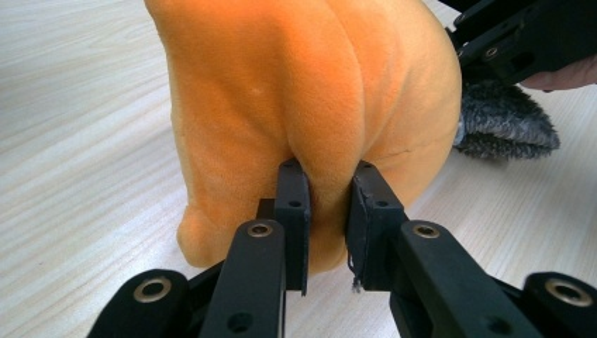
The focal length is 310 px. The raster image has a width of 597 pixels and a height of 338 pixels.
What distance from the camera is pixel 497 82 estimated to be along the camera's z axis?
0.171 metres

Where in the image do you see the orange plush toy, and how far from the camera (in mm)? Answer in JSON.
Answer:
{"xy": [310, 106], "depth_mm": 97}

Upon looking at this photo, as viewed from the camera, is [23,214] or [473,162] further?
[473,162]

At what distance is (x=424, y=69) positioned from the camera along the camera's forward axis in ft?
0.379

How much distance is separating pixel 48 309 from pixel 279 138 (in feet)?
0.401

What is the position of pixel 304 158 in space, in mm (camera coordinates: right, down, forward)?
(2, -3, 90)

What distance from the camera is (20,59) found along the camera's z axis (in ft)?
0.669

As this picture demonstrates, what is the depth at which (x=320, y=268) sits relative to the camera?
0.370ft

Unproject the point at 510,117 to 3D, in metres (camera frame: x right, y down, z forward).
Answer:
(0.118, -0.029, 0.169)

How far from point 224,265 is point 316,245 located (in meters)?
0.047

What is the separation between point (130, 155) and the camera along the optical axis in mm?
173

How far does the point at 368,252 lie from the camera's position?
0.255ft

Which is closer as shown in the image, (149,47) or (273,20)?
(273,20)

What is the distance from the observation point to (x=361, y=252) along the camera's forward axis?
81 millimetres

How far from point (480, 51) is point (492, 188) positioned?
0.310ft

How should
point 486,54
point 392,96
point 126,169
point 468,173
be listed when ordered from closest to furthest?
point 392,96 → point 486,54 → point 126,169 → point 468,173

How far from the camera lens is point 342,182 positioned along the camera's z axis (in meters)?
0.092

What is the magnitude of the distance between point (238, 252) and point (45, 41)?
25.4 centimetres
